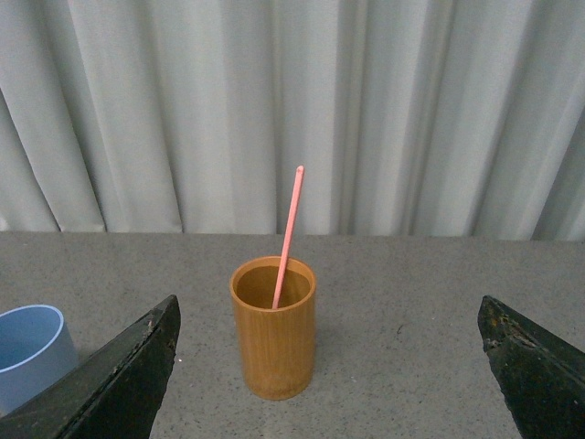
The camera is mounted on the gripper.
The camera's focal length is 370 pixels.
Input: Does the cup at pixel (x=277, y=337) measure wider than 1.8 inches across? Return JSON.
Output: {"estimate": true}
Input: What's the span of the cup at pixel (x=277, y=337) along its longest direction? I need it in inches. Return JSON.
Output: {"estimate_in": 5.8}
